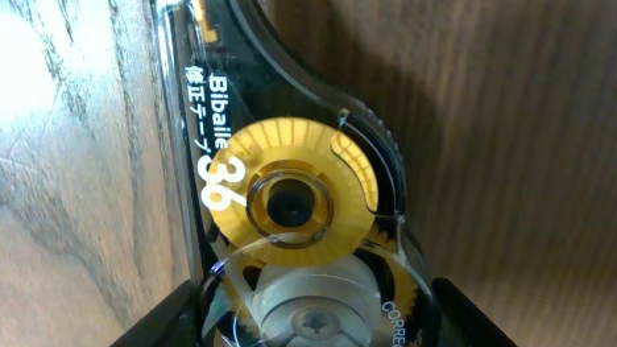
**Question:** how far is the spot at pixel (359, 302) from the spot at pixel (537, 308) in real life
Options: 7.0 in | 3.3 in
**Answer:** 3.3 in

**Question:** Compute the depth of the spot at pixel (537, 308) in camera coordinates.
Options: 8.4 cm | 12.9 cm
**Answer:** 12.9 cm

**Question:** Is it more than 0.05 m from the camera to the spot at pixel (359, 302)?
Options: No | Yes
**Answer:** Yes

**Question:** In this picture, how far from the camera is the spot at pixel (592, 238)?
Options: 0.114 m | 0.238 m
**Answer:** 0.114 m

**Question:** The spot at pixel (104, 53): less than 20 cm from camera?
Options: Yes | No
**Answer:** Yes

